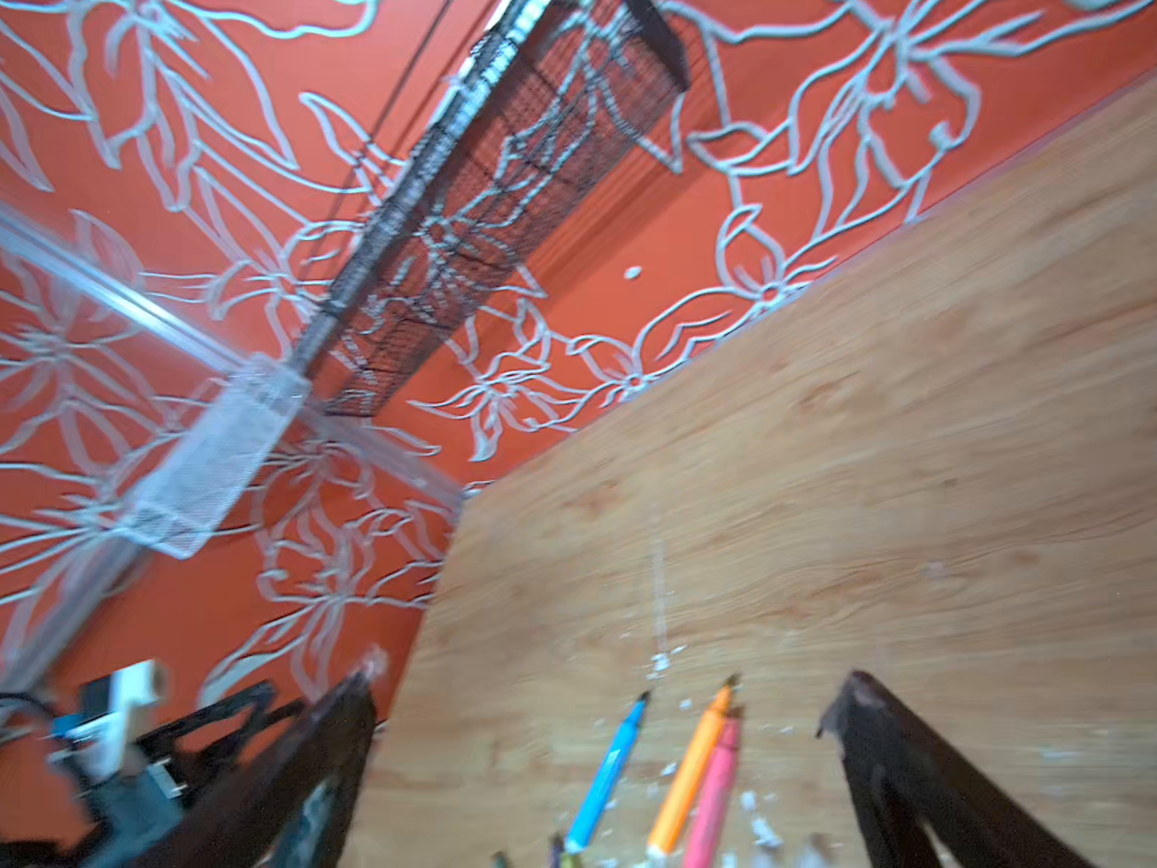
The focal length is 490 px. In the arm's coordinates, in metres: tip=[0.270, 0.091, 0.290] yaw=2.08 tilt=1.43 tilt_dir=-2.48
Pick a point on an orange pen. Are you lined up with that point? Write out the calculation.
Orange pen: pixel (672, 818)
Where the gripper would land if it went straight down: below the picture
Offset right in the picture ≈ -0.204 m
Offset up in the picture ≈ 0.063 m
Picture right, in the arm's axes = (cos(yaw), sin(yaw)) = (cos(2.08), sin(2.08)) = (-0.487, 0.873)
Picture up, in the arm's axes = (-sin(yaw), cos(yaw)) = (-0.873, -0.487)
Move = offset right × picture right + offset up × picture up = -0.204 × (-0.487, 0.873) + 0.063 × (-0.873, -0.487) = (0.044, -0.209) m
Goal = tip + move = (0.270, 0.091) + (0.044, -0.209) = (0.314, -0.118) m
Distance to move = √(0.044² + (-0.209)²) = 0.214 m
Lined up (within 0.02 m)? 0.214 ≥ 0.02, so no
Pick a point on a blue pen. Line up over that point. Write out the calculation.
Blue pen: pixel (586, 824)
Where the gripper would land if it went straight down: below the picture
Offset right in the picture ≈ -0.295 m
Offset up in the picture ≈ 0.075 m
Picture right, in the arm's axes = (cos(yaw), sin(yaw)) = (cos(2.08), sin(2.08)) = (-0.487, 0.873)
Picture up, in the arm's axes = (-sin(yaw), cos(yaw)) = (-0.873, -0.487)
Move = offset right × picture right + offset up × picture up = -0.295 × (-0.487, 0.873) + 0.075 × (-0.873, -0.487) = (0.078, -0.294) m
Goal = tip + move = (0.270, 0.091) + (0.078, -0.294) = (0.348, -0.203) m
Distance to move = √(0.078² + (-0.294)²) = 0.304 m
Lined up to begin with (within 0.02 m)? 0.304 ≥ 0.02, so no
